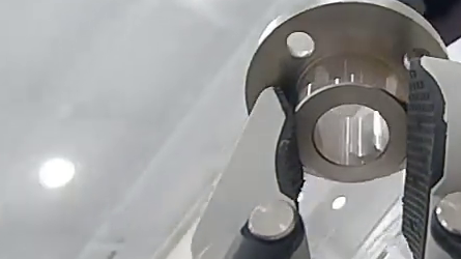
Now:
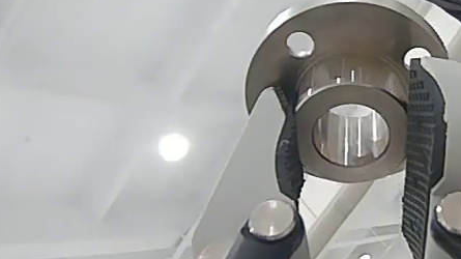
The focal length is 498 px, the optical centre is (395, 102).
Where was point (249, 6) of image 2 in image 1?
[150, 24]
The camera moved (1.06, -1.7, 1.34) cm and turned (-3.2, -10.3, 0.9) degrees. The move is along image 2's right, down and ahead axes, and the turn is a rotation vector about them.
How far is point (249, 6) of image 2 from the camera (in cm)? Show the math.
Same point in image 1: (150, 24)
Lens distortion: small
Without the rotation = (150, 24) rotated by (3.2, 10.3, -0.9) degrees = (250, 4)
Disparity in y = 4 - 6 = -2 px, too small to triangulate
Depth by eye ≈ 419.0 cm
